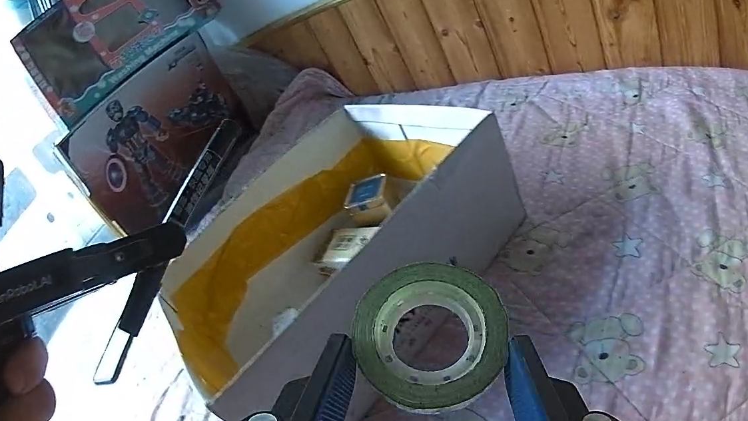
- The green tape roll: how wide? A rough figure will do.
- 47 mm
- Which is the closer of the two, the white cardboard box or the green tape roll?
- the green tape roll
